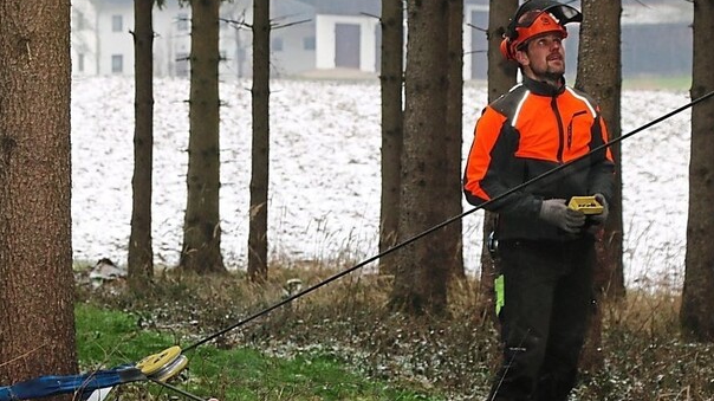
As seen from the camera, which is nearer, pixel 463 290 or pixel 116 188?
pixel 463 290

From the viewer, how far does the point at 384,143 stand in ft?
53.0

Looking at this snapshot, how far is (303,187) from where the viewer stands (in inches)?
1309

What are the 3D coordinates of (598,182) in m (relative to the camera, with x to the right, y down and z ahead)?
(1.12, -0.08, 6.23)

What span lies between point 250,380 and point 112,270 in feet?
27.6

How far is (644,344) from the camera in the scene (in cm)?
1007

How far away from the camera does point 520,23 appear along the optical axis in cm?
628

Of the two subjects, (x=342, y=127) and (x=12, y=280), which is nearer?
(x=12, y=280)

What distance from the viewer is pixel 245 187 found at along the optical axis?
3297 cm

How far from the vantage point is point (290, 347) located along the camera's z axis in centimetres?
1009

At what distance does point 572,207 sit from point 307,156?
31464 millimetres

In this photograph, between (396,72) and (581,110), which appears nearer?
(581,110)

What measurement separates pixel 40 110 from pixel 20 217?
0.46 meters

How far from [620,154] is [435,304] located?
7.77ft

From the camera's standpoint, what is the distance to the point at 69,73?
5.94 m

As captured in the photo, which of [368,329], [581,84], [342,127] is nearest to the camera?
[581,84]

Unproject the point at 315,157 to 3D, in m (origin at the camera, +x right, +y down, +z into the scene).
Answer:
(-1.15, -1.17, 37.12)

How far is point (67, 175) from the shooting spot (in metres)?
5.87

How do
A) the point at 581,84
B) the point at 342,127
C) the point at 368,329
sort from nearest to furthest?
1. the point at 581,84
2. the point at 368,329
3. the point at 342,127

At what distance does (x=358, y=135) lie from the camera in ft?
133

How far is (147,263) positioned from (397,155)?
318cm

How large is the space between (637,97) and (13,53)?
42.9 metres

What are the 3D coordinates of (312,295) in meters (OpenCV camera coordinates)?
(-0.41, 0.88, 12.50)
